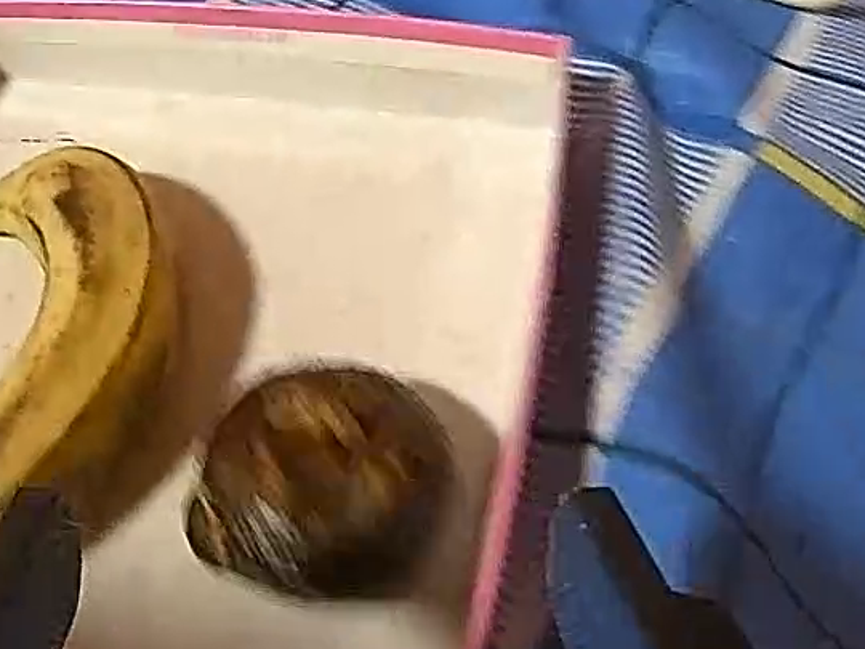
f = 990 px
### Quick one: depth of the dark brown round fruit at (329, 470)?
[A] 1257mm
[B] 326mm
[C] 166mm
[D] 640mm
[C] 166mm

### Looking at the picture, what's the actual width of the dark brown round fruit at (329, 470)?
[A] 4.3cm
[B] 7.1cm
[A] 4.3cm

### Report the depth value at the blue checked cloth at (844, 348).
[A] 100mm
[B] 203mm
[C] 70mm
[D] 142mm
[B] 203mm

